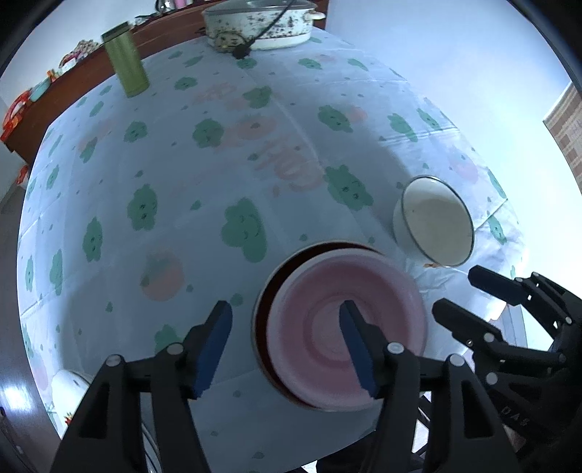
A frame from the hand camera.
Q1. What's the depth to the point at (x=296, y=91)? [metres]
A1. 0.304 m.

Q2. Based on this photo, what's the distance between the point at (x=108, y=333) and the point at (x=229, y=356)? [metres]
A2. 0.152 m.

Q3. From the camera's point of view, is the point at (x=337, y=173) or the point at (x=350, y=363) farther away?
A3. The point at (x=337, y=173).

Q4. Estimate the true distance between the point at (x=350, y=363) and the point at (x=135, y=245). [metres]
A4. 0.259 m.

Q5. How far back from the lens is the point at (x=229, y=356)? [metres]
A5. 0.189 m.

